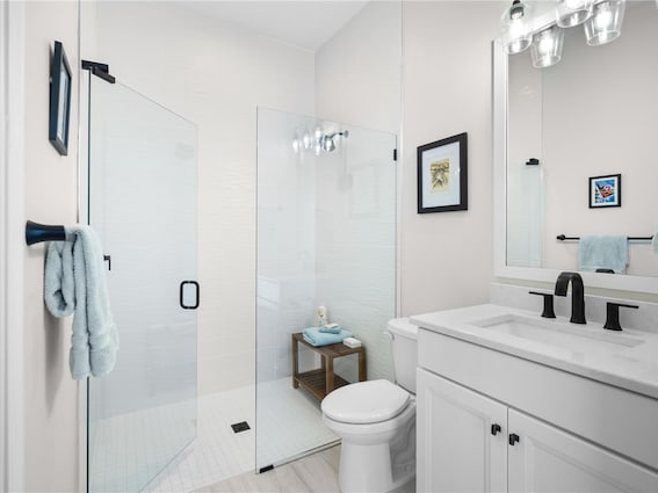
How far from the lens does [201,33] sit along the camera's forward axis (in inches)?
99.6

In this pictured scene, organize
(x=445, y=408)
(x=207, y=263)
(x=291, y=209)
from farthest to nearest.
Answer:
(x=207, y=263) > (x=291, y=209) > (x=445, y=408)

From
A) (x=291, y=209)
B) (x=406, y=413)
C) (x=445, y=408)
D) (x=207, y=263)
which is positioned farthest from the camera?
(x=207, y=263)

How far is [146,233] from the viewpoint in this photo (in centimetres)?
178

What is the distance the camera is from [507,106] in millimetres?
1654

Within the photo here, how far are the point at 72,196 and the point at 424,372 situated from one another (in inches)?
60.8

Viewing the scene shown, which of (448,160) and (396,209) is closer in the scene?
(448,160)

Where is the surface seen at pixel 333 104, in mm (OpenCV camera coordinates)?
(34, -1165, 2861)

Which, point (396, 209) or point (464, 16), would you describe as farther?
point (396, 209)

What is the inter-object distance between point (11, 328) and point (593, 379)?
1289 mm

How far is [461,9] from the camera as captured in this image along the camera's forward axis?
6.05 ft

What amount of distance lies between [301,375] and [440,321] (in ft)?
3.75

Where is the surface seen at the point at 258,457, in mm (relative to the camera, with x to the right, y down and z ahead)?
(-384, 1138, 1858)

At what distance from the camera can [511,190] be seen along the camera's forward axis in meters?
1.66

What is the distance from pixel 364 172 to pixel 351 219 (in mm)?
333

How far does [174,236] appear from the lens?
1.94 metres

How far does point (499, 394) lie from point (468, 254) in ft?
2.81

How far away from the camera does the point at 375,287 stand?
2.33 metres

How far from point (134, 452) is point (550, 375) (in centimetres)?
185

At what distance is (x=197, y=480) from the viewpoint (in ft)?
5.75

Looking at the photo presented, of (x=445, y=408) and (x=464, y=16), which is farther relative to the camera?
(x=464, y=16)

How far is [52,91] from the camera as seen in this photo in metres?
0.93

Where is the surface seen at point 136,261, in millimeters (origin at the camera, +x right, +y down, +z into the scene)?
(-998, 78, 1754)
